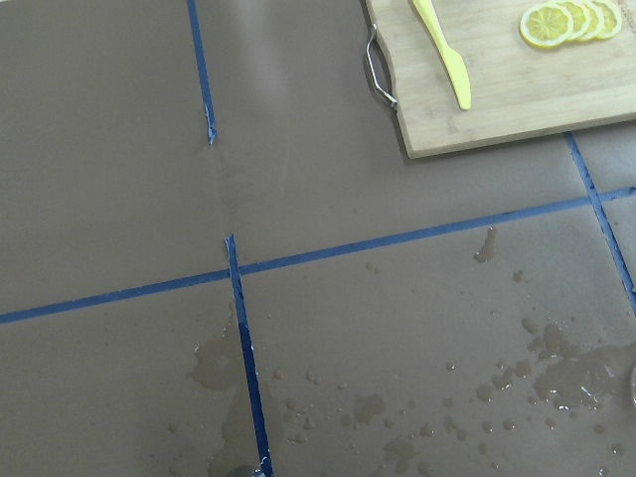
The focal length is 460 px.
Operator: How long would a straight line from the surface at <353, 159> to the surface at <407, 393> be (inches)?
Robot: approximately 10.0 inches
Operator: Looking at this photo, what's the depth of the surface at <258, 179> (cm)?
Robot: approximately 51.3 centimeters
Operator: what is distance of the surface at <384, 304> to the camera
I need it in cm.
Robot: approximately 47.5 centimeters
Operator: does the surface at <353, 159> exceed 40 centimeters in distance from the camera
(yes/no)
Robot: yes
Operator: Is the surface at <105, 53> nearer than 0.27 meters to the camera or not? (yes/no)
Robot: no
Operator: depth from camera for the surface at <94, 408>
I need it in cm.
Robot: approximately 44.6 centimeters
